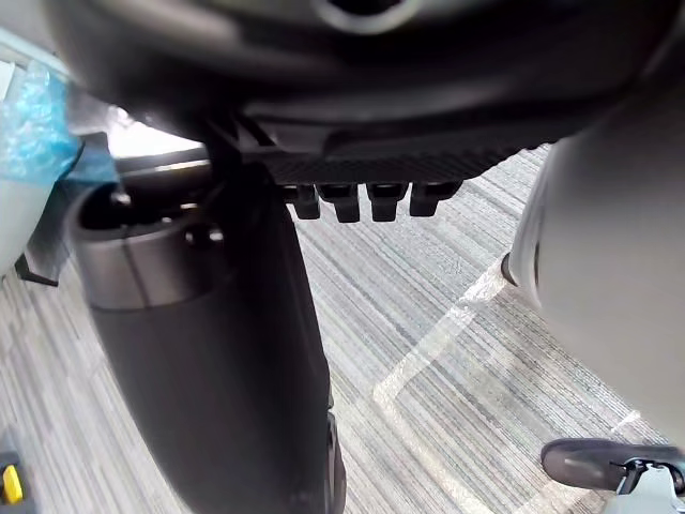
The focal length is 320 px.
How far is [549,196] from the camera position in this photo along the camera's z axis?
0.11 metres

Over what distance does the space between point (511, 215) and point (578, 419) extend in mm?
319

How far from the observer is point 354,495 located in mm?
589

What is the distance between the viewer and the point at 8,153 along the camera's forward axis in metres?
0.62

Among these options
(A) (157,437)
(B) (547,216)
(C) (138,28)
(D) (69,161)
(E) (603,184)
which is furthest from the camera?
(D) (69,161)

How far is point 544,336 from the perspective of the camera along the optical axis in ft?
1.63

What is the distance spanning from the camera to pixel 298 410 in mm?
72

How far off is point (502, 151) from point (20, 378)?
159.6 centimetres

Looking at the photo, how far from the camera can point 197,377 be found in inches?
2.23

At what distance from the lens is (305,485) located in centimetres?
7.9

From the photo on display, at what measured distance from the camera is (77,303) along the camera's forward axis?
1002 mm

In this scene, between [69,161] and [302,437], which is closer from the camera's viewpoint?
[302,437]

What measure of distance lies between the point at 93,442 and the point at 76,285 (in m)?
0.47

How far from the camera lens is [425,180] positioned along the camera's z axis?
74 millimetres

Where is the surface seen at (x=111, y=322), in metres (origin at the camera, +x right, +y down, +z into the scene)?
(-0.038, 0.010, 0.052)

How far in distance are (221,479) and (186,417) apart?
1.8cm

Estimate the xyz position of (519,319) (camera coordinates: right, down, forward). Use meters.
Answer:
(0.270, 0.092, 0.512)

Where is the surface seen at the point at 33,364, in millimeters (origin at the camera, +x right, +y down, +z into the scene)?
(-1048, 342, 1056)

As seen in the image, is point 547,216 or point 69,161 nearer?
point 547,216

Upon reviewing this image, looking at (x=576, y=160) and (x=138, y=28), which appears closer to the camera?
(x=138, y=28)

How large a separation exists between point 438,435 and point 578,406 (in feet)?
0.70

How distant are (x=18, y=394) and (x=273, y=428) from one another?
155.3 cm

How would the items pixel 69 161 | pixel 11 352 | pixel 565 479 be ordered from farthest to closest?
1. pixel 11 352
2. pixel 69 161
3. pixel 565 479
